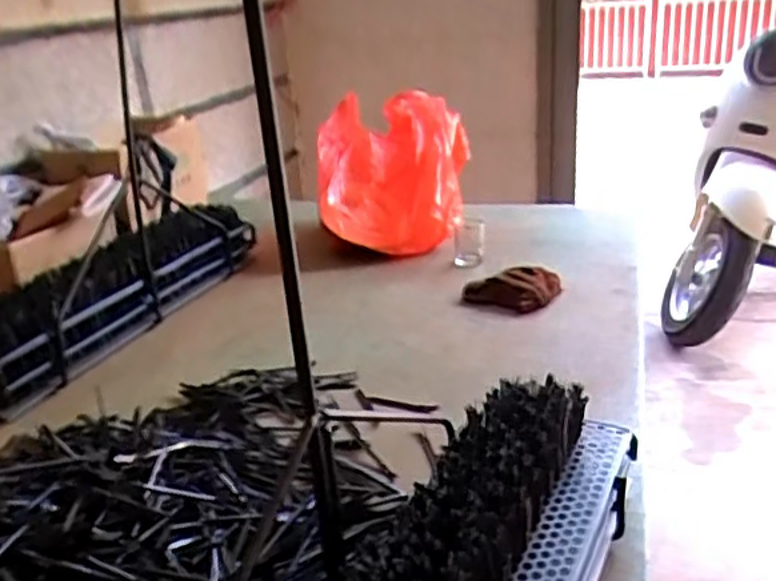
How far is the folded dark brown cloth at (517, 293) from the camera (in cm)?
117.1
